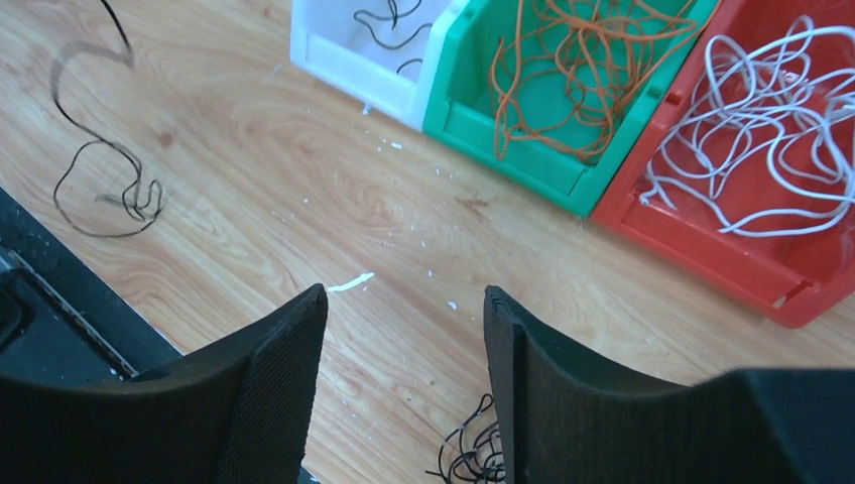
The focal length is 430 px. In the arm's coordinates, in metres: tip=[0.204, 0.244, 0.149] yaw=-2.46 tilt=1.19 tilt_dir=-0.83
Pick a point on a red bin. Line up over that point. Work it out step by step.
Red bin: pixel (787, 274)
Spot straight below the gripper: (445, 335)
Error right in the picture: about 0.179 m
Error up in the picture: about 0.024 m
Picture right, in the arm's axes = (cos(yaw), sin(yaw)) = (cos(-2.46), sin(-2.46)) = (-0.777, -0.630)
Picture up, in the arm's axes = (-sin(yaw), cos(yaw)) = (0.630, -0.777)
Move = error right * picture right + error up * picture up = 0.179 * (-0.777, -0.630) + 0.024 * (0.630, -0.777) = (-0.124, -0.131) m
Goal = tip + move = (0.204, 0.244) + (-0.124, -0.131) = (0.080, 0.113) m
Distance to move = sqrt((-0.124)^2 + (-0.131)^2) = 0.180 m
Lined up before the move (within 0.02 m)? 0.180 >= 0.02, so no
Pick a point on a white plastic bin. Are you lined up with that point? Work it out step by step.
White plastic bin: pixel (337, 52)
Spot straight below the gripper: (445, 335)
Error right in the picture: about -0.069 m
Error up in the picture: about 0.188 m
Picture right, in the arm's axes = (cos(yaw), sin(yaw)) = (cos(-2.46), sin(-2.46)) = (-0.777, -0.630)
Picture up, in the arm's axes = (-sin(yaw), cos(yaw)) = (0.630, -0.777)
Move = error right * picture right + error up * picture up = -0.069 * (-0.777, -0.630) + 0.188 * (0.630, -0.777) = (0.172, -0.103) m
Goal = tip + move = (0.204, 0.244) + (0.172, -0.103) = (0.376, 0.141) m
Distance to move = sqrt(0.172^2 + (-0.103)^2) = 0.200 m
Lined up (within 0.02 m)? 0.200 >= 0.02, so no
